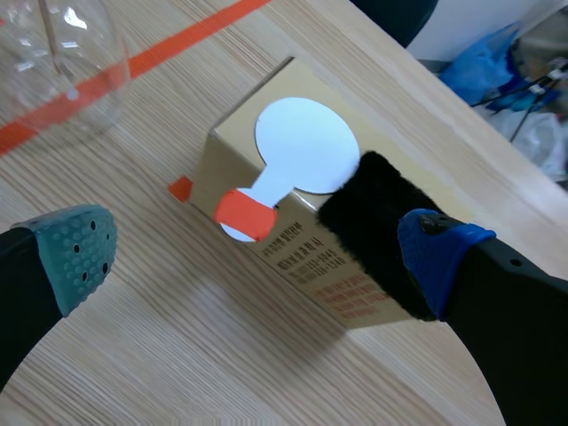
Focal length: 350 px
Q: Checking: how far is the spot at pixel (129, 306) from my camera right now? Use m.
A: 0.243 m
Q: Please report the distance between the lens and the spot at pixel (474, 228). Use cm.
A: 8.9 cm
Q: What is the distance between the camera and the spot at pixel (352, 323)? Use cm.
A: 27.9 cm
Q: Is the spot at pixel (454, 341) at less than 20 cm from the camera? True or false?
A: False
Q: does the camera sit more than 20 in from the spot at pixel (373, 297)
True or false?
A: False
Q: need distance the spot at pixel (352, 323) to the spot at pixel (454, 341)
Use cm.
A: 12.1 cm
